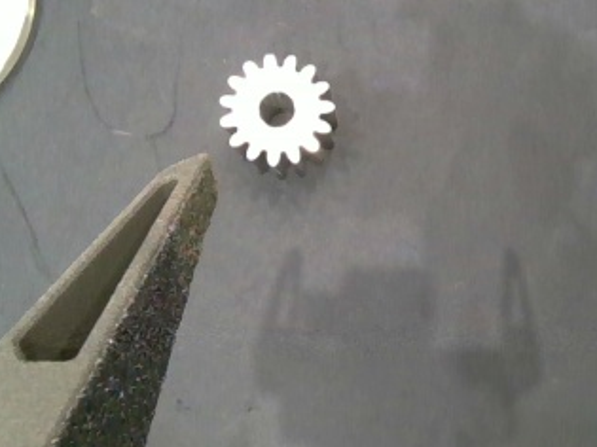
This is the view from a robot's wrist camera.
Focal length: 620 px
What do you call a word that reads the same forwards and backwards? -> A palindrome
camera to the spot at (277, 110) distance pls -> 11.5 inches
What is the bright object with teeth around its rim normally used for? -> Transmitting rotation between machine parts
Is pixel (387, 27) less than 9.3 inches from the camera? Reply YES or NO. -> NO
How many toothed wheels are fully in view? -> Just one
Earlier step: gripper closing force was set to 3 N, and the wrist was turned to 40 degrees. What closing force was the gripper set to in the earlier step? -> The gripper's closing force was set to 3 N.
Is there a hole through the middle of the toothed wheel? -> Yes, there is.
